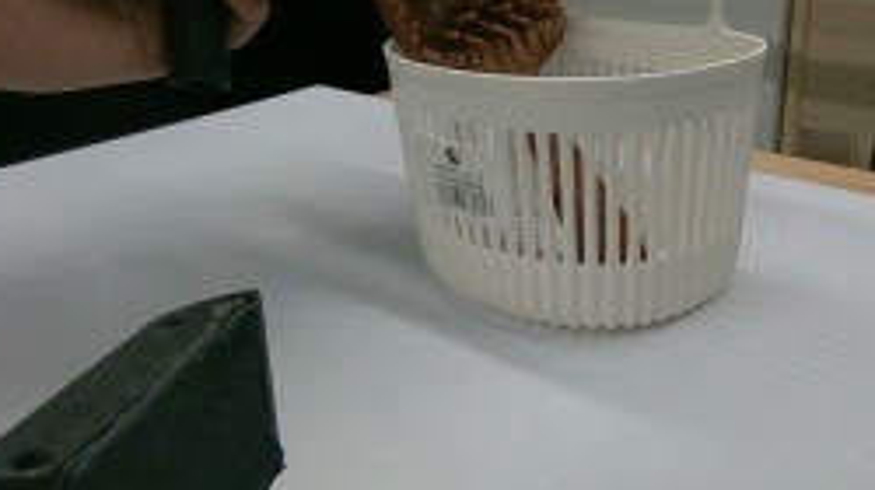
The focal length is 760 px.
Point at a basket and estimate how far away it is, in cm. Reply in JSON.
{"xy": [575, 162], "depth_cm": 26.6}
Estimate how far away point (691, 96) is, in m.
0.258
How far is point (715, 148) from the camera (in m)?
0.277
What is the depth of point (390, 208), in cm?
42.5
